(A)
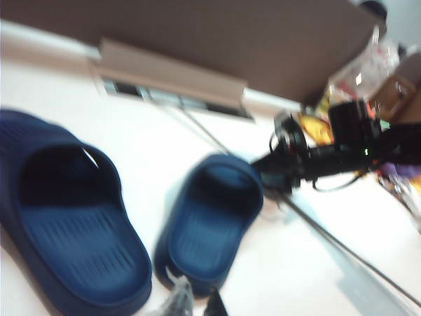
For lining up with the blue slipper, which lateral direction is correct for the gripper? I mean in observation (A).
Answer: left
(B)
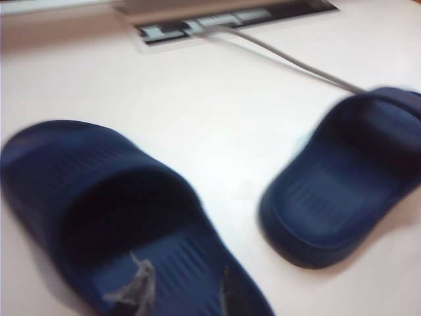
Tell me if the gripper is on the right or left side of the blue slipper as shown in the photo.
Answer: left
